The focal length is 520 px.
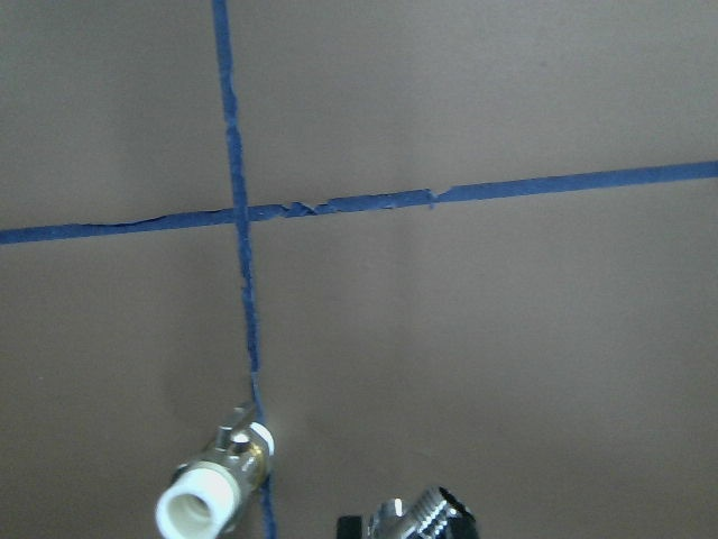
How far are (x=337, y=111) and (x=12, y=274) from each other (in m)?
0.255

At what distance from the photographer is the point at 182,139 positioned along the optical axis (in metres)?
0.351

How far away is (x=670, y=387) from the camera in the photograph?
32.3cm

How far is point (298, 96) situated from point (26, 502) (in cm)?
34.6

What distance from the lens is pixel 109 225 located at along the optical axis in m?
0.358

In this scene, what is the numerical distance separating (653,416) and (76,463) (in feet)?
1.274

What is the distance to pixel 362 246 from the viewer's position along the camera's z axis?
0.341 meters

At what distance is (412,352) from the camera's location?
1.115ft

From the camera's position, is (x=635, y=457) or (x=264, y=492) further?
(x=264, y=492)

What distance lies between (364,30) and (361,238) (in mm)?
135

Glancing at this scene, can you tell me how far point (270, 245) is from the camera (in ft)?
1.139

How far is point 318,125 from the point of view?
342mm

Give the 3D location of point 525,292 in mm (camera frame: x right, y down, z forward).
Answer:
(105, 16, 331)

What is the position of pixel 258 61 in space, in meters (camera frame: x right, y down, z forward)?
(-0.068, -0.137, 0.345)

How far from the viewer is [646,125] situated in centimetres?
32.2

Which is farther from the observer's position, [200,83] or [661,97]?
[200,83]

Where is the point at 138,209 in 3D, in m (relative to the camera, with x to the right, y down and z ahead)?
(-0.152, -0.040, 0.356)

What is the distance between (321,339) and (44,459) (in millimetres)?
219

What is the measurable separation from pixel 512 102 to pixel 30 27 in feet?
1.095

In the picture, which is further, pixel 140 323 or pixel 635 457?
pixel 140 323

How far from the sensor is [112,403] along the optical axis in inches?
14.22
